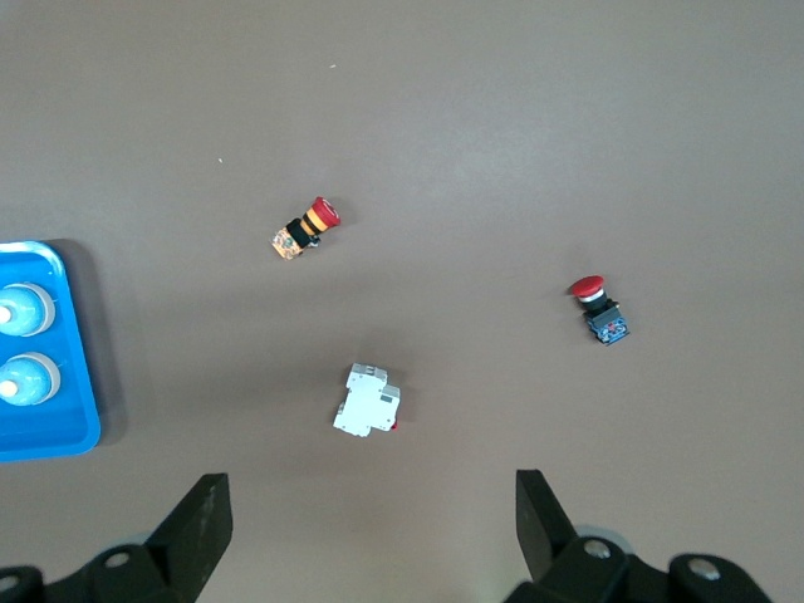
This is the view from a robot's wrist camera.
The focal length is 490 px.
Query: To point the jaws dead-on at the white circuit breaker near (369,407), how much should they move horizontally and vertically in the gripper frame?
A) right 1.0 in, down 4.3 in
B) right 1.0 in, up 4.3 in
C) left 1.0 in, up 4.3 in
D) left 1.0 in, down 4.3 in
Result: D)
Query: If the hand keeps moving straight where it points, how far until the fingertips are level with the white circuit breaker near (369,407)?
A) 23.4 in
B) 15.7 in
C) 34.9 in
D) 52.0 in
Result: B)
